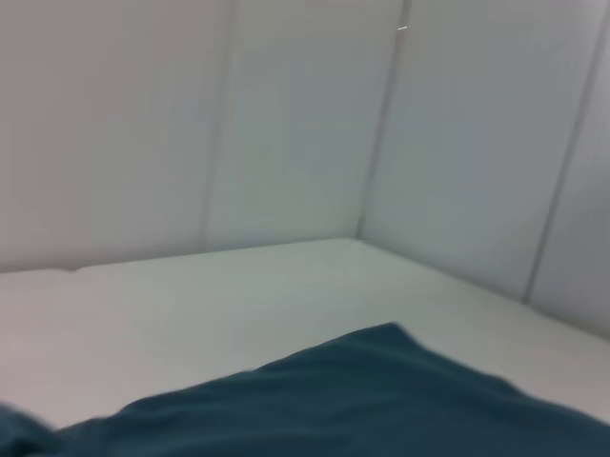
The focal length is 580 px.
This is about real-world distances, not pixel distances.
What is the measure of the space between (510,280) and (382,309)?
0.280 meters

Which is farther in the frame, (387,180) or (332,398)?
(387,180)

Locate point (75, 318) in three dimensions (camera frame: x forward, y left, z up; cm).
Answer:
(65.0, 26.2, -9.9)

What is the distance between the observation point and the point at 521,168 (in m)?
0.965

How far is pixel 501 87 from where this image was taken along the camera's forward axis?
38.80 inches

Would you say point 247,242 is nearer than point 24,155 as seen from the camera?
No

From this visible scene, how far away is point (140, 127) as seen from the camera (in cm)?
83.7

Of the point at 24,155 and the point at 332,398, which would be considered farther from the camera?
the point at 24,155

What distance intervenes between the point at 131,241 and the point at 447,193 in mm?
568

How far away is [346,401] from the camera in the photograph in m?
0.550

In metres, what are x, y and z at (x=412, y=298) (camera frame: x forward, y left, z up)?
(0.900, -0.158, -0.107)

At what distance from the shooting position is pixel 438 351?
2.342 feet

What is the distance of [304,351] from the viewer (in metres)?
0.641

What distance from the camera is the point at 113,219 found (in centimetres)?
85.3

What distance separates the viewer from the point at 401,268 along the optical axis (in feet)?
3.488

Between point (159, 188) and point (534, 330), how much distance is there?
59.5cm

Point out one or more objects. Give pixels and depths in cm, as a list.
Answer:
- table (239, 296): 79.6 cm
- blue shirt (381, 401): 56.0 cm

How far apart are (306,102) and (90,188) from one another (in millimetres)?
412
